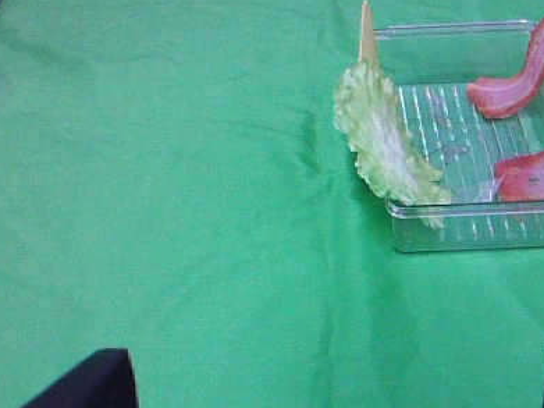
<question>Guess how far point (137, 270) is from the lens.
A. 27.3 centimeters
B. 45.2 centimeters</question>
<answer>B. 45.2 centimeters</answer>
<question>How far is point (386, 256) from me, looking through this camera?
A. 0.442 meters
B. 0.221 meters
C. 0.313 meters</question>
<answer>A. 0.442 meters</answer>
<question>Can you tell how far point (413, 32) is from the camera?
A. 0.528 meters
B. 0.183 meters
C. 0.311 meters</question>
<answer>A. 0.528 meters</answer>
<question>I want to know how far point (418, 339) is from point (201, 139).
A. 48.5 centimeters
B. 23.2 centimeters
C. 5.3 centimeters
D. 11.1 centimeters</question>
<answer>B. 23.2 centimeters</answer>
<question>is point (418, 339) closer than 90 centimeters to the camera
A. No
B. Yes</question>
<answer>B. Yes</answer>
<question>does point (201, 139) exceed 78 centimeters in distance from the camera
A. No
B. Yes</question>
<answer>A. No</answer>
